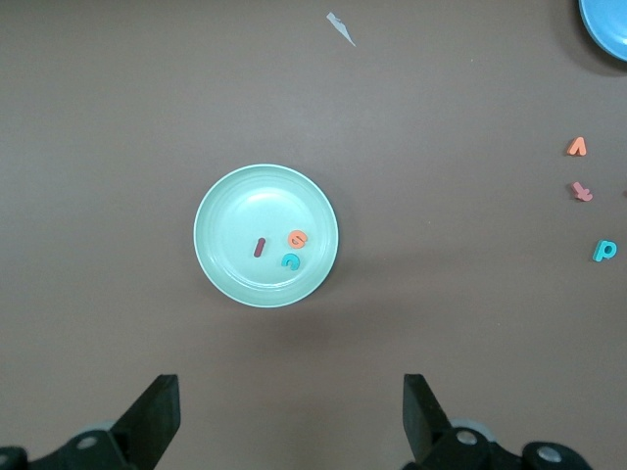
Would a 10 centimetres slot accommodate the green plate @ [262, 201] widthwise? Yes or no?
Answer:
No.
